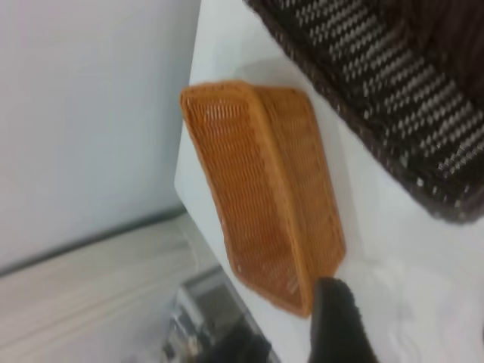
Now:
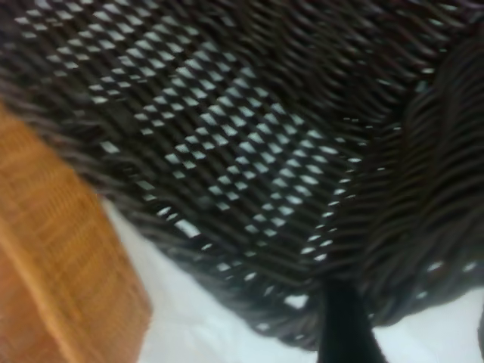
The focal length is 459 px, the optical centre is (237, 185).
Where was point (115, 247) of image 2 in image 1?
[330, 198]
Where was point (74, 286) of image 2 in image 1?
[304, 212]
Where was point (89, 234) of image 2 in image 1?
[317, 182]
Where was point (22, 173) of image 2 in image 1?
[290, 131]
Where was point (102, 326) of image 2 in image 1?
[314, 246]
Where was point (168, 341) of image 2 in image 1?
[353, 281]
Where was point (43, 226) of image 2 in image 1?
[295, 167]
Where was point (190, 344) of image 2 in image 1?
[371, 285]
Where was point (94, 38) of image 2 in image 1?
[362, 50]
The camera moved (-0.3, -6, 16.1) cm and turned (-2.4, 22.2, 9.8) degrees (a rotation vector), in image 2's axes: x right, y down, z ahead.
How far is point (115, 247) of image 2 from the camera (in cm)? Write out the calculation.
Same point in image 1: (330, 198)
Lens distortion: small
Corrected for the turn = (330, 198) rotated by (2.4, -22.2, -9.8) degrees = (150, 178)
Disparity in y = 178 - 247 = -69 px
Pixels from centre = 178 - 185 = -7 px
Depth = (focal length × move down - pixels from centre × move ahead) / disparity = (459 × (-6) - (-7) × 16.1) / (-69) = (-2754 - (-112.7)) / (-69) = -2641.3 / (-69) = 38.3 cm
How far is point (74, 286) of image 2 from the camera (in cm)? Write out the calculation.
Same point in image 1: (304, 212)
Lens distortion: small
Corrected for the turn = (304, 212) rotated by (2.4, -22.2, -9.8) degrees = (126, 196)
Disparity in y = 196 - 286 = -90 px
Pixels from centre = 196 - 185 = 11 px
Depth = (focal length × move down - pixels from centre × move ahead) / disparity = (459 × (-6) - 11 × 16.1) / (-90) = (-2754 - 177.1) / (-90) = -2931.1 / (-90) = 32.6 cm
